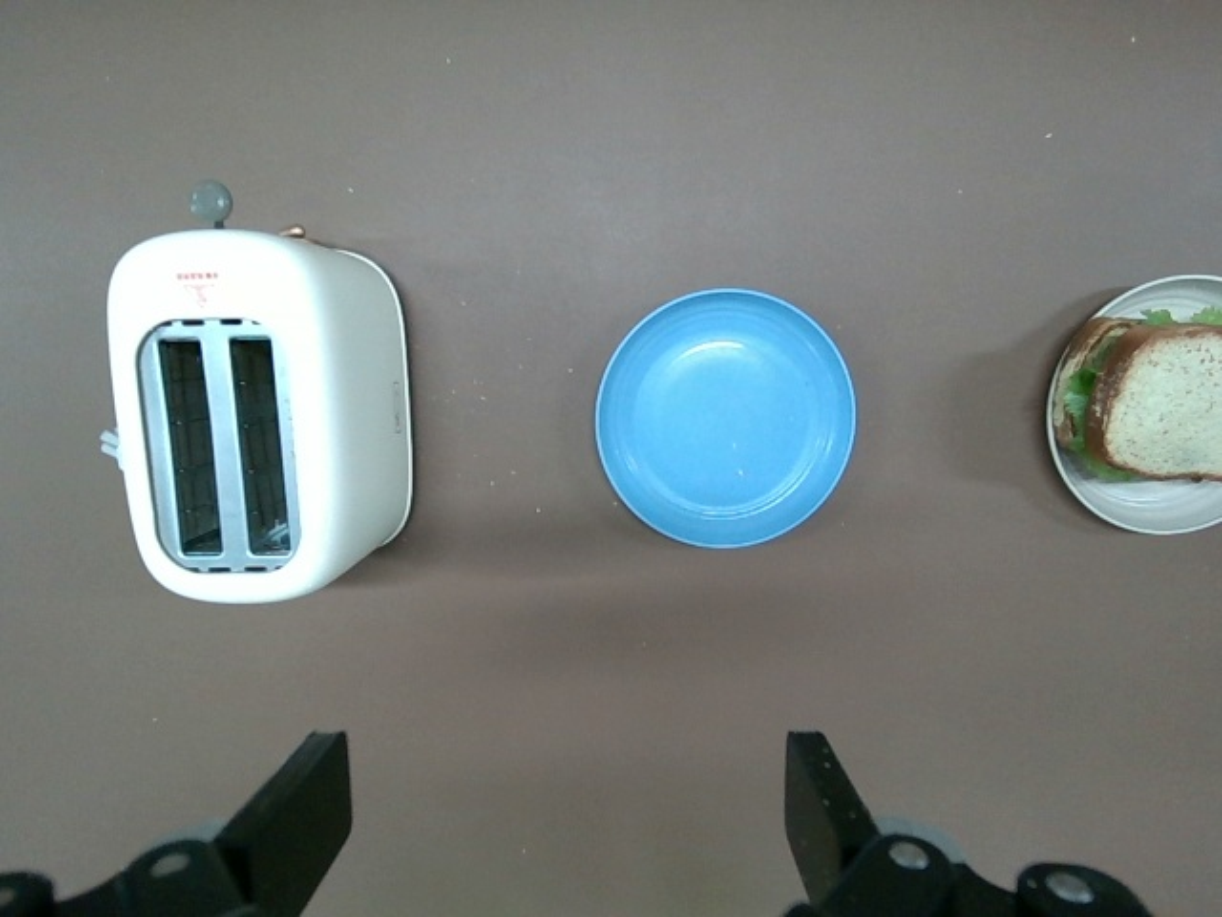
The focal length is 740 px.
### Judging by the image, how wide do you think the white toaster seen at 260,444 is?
18.6 centimeters

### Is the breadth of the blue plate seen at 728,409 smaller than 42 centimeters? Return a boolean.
true

